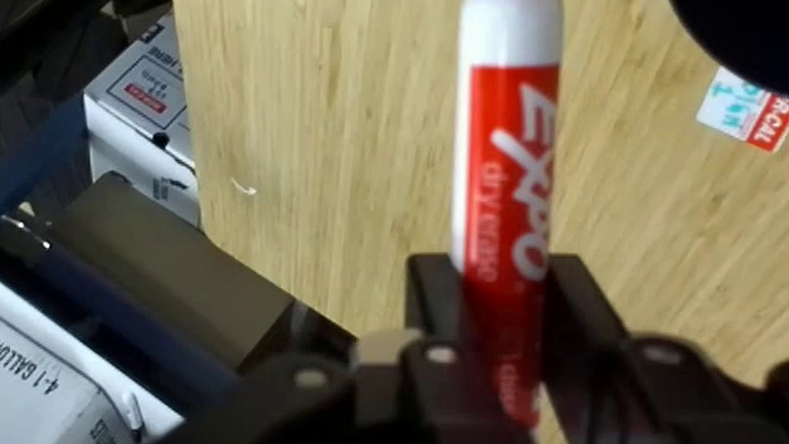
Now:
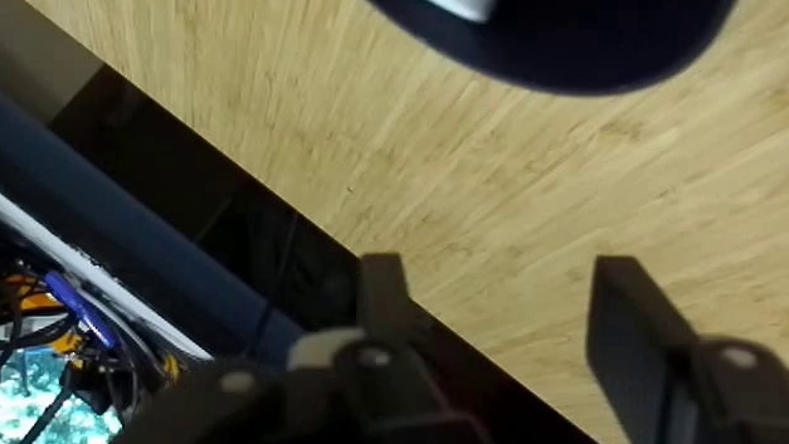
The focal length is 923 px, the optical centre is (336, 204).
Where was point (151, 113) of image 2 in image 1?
hidden
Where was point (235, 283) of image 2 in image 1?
out of view
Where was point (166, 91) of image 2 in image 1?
[363, 316]
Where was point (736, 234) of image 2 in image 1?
out of view
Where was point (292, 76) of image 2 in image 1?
hidden
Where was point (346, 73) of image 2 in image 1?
hidden
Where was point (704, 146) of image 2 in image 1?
out of view
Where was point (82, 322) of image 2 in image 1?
out of view
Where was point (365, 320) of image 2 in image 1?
on the gripper
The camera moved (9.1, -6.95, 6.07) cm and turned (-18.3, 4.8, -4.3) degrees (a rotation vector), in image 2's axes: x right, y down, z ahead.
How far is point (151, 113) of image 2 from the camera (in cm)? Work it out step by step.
Same point in image 1: hidden, so can't triangulate
Depth ≈ 112.8 cm
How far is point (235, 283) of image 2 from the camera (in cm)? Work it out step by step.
Same point in image 1: out of view, so can't triangulate
Depth ≈ 87.8 cm
